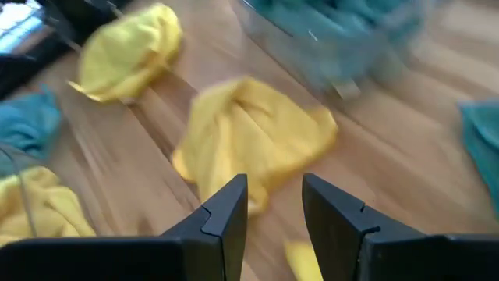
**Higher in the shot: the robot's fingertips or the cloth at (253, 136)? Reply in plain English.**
The cloth at (253, 136) is higher in the shot.

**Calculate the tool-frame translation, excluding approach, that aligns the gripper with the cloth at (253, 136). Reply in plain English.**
In the gripper's own frame, pointing the fingers straight at the cloth at (253, 136) calls for a shift of 10 mm left and 32 mm down.

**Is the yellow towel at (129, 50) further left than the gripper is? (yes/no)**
yes

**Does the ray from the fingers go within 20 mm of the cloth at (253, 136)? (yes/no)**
no

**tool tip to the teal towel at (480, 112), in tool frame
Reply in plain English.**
Head 196 mm right, 1 mm up and 127 mm forward.

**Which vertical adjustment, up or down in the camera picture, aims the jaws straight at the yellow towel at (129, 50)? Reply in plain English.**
That's a move up.

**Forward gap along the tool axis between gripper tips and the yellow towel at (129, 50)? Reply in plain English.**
About 334 mm, forward only.

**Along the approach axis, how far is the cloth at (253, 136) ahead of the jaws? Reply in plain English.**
Approximately 152 mm.

